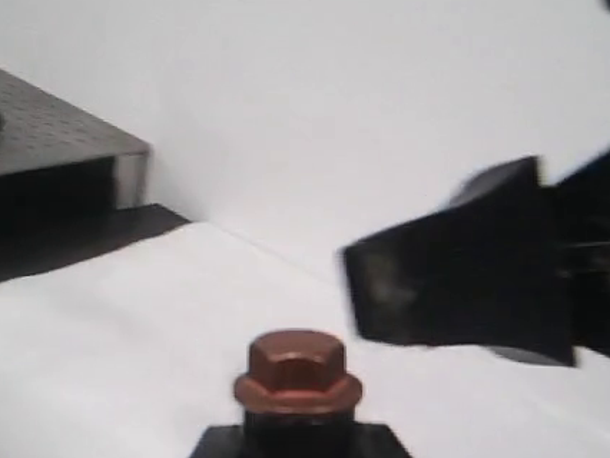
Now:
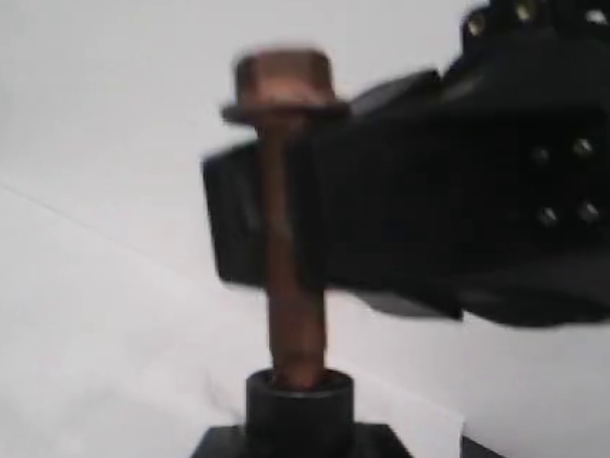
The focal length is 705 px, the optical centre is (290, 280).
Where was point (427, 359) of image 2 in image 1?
out of view
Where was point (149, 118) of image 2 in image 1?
[363, 166]
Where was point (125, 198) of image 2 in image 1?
[337, 242]
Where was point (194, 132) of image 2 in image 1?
[405, 178]
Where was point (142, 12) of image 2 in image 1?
[359, 68]
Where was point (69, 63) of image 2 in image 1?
[290, 119]
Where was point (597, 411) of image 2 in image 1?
out of view
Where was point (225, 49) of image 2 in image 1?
[439, 97]
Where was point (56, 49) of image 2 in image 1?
[279, 107]
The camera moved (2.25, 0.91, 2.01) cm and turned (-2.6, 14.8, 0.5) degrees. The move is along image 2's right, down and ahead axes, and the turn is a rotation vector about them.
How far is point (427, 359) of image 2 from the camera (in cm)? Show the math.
In image 1: out of view, so can't triangulate
Depth by eye ≈ 66.5 cm
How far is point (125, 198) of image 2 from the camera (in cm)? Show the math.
In image 1: (337, 242)
Lens distortion: small
Corrected for the turn = (337, 242) rotated by (2.6, -14.8, -0.5) degrees = (152, 209)
Shift in x = 152 - 125 = 27 px
Pixels from centre = 152 - 290 = -138 px
Depth = (focal length * move right - pixels from centre * move ahead) / shift = (705 * 2.25 - (-138) * 2.01) / 27 = (1586.25 - (-277.38)) / 27 = 1863.63 / 27 = 69.0 cm
